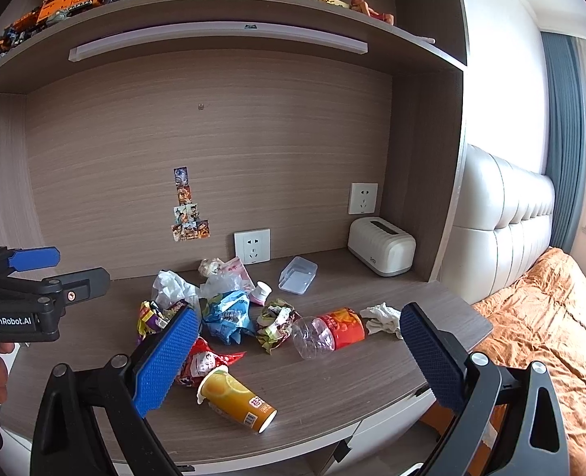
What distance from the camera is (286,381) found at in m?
0.307

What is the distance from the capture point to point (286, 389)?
0.295 m

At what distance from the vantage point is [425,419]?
2.270 ft

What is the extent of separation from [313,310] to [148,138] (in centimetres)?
47.1

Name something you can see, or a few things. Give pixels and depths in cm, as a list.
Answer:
- blue bag (229, 316): 34.9 cm
- orange cup (238, 398): 23.8 cm
- white toaster (381, 245): 53.7 cm
- white rag (381, 318): 39.8 cm
- red label (345, 330): 35.2 cm

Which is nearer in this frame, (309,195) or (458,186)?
(458,186)

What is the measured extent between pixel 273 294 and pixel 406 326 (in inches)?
16.09

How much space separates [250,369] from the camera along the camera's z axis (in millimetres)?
322

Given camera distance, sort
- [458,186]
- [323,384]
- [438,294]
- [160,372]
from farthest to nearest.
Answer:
[438,294]
[458,186]
[323,384]
[160,372]

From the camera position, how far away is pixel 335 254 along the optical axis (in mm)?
655

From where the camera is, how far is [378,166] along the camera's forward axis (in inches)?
24.54

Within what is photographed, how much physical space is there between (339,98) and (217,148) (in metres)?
0.302

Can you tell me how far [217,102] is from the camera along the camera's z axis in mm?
431

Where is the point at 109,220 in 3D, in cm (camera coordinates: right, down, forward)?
(-40.5, -3.9, 43.8)

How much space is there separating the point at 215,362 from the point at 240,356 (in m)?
0.047

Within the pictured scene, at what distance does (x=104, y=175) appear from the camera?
398 mm

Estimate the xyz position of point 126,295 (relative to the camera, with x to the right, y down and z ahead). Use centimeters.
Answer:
(-36.7, 12.5, 44.7)

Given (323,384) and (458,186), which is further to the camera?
(458,186)
